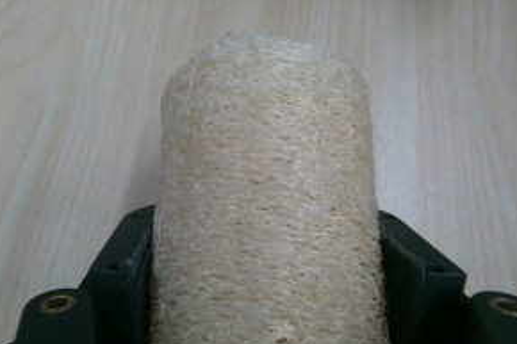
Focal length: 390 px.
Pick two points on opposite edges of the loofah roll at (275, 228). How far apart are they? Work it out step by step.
Physical size: about 3.9 cm
Edges: (155, 228), (377, 228)
Size in the image = 377 - 155 = 222 px
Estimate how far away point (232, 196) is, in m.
0.061
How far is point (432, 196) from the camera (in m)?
0.119
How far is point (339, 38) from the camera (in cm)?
14.1
